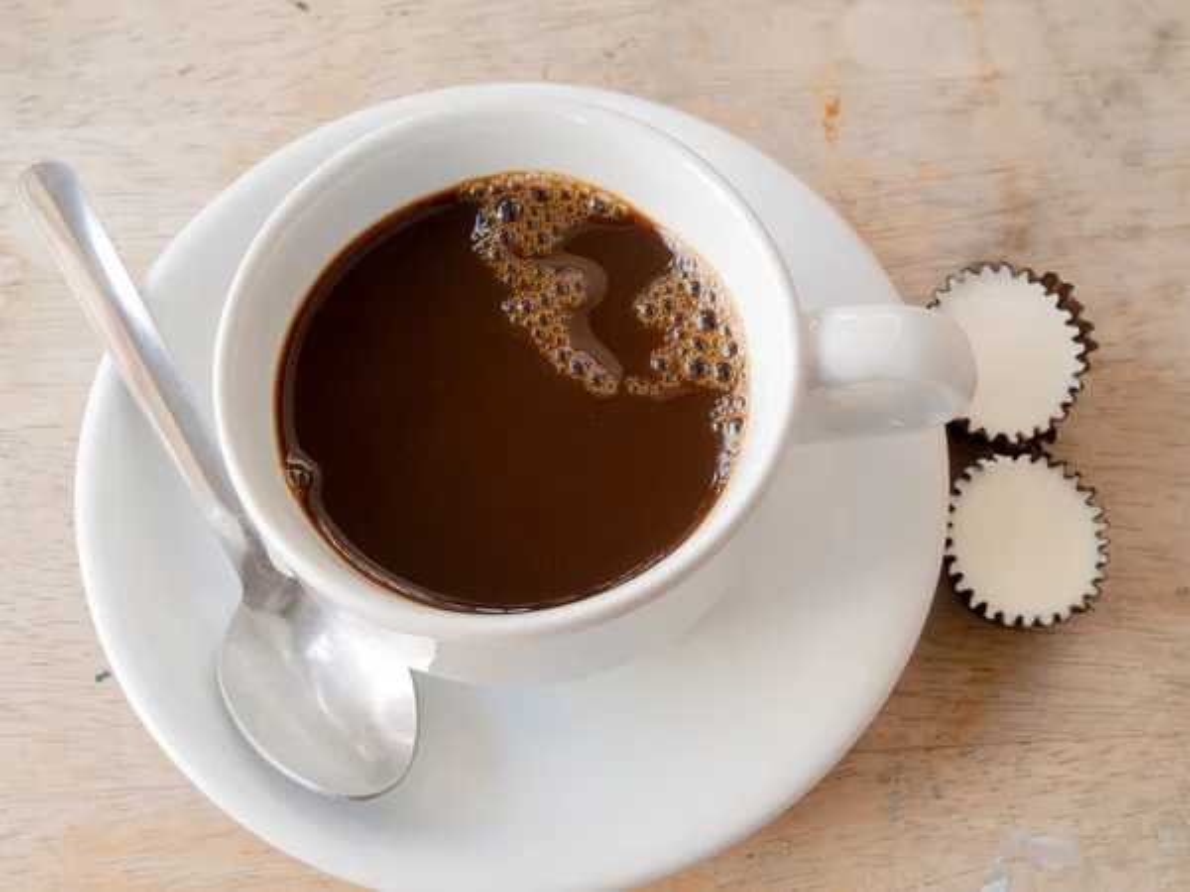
Query: how far away is the brown paper liner at (1083, 357) from the camera in this shot
[a] 103 cm
[b] 19 cm
[c] 34 cm
[d] 59 cm
Result: c
Query: please estimate depth for the black coffee at (510, 397)
[a] 29 cm
[b] 61 cm
Result: a
Query: Of the white chocolate candy at (1014, 349) and the cup rim at (530, 621), which one is farther from the camera?
[a] the cup rim
[b] the white chocolate candy
Result: b
Query: distance camera the metal spoon at (274, 627)
[a] 114 cm
[b] 73 cm
[c] 30 cm
[d] 46 cm
Result: c
Query: Give me the range from the camera to the point at (72, 121).
[a] 9 cm
[b] 5 cm
[c] 36 cm
[d] 18 cm
Result: c
